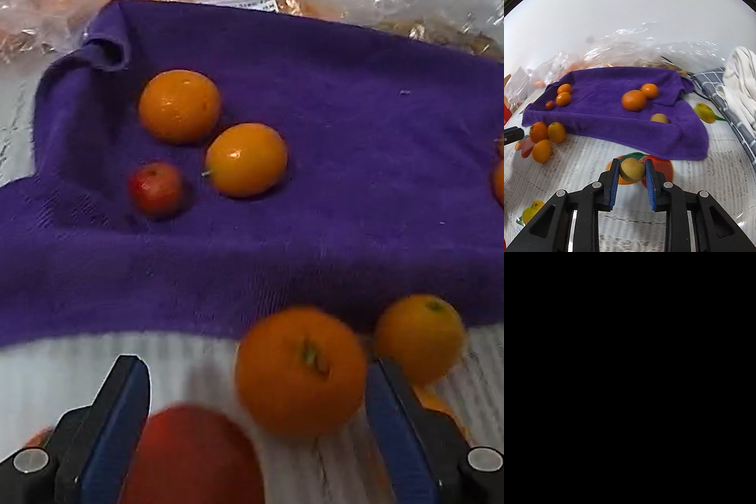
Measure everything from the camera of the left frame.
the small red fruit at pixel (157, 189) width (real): 1 inch.
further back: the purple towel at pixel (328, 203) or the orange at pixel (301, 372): The purple towel.
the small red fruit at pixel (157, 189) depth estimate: 7 inches.
